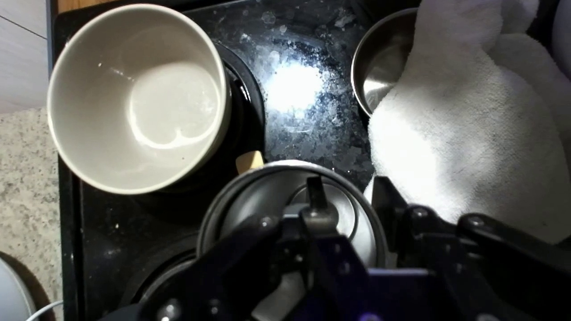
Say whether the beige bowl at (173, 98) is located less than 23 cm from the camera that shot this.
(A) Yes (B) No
B
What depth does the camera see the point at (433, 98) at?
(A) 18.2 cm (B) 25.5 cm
B
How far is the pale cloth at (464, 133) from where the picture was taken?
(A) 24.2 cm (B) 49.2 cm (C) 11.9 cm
A
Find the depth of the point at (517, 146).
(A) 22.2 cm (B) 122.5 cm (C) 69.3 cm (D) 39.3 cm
A
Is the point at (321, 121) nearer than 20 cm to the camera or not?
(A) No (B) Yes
A
